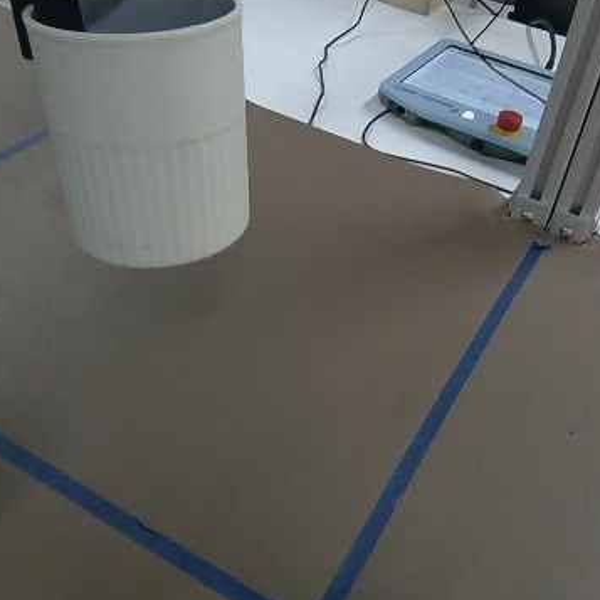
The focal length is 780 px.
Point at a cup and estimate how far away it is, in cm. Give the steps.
Position in the image: (143, 98)
Opposite edges: (49, 129), (243, 121)
Apparent span = sqrt((243 - 49)^2 + (129 - 121)^2) = 194 px
Real span ≈ 8.7 cm
Distance = focal length * real span / apparent span = 780 * 8.7 / 194 = 35.0 cm
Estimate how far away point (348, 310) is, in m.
0.53
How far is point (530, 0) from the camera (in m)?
1.38
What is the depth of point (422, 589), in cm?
37.3
